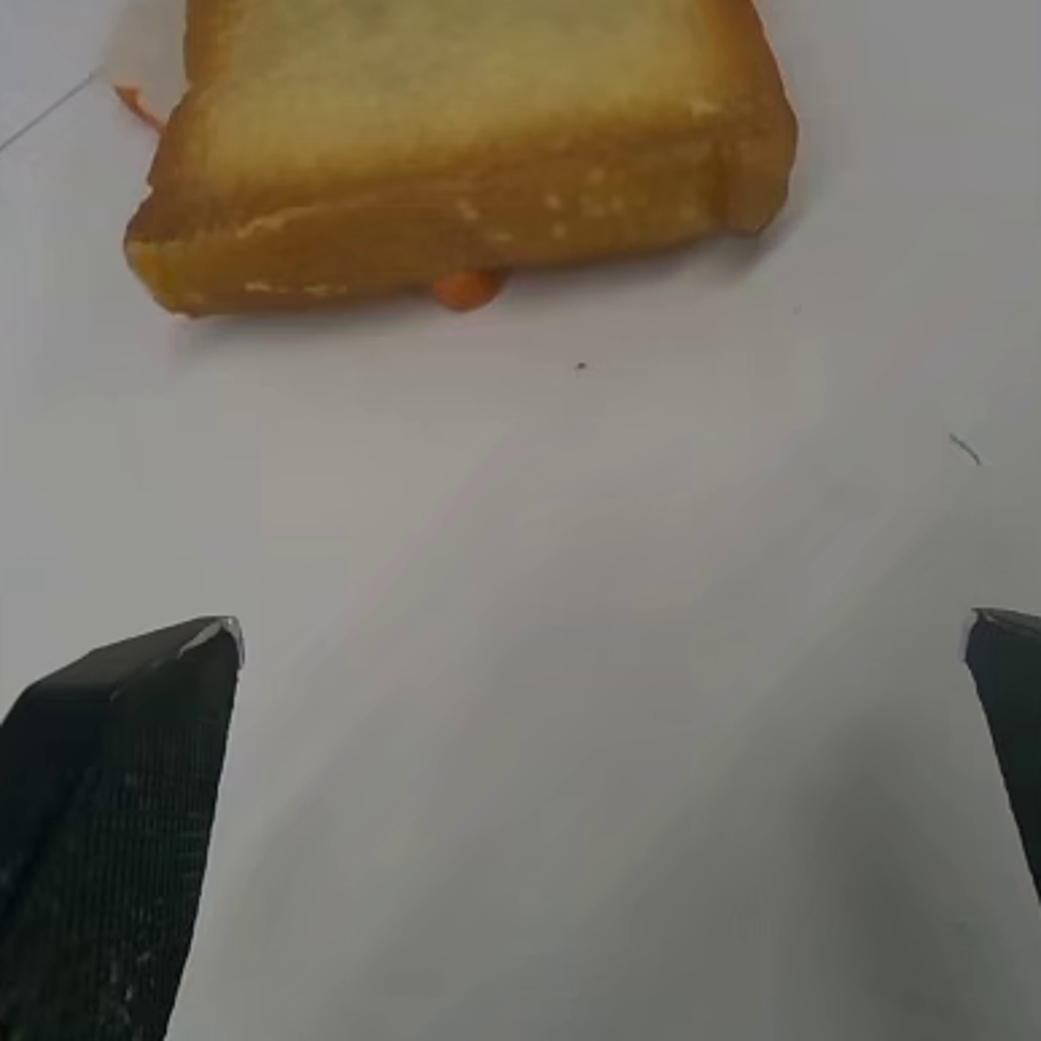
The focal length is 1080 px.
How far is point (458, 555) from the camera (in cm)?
17.2
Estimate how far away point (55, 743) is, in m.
0.07
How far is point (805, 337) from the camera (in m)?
0.18
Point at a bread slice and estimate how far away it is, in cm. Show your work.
Position in the image: (431, 92)
Opposite edges: (176, 110), (789, 110)
Apparent size = 789 − 176 = 613 px
Actual size ≈ 10.9 cm
Distance from the camera = focal length × actual size / apparent size = 1080 × 10.9 / 613 = 19.2 cm
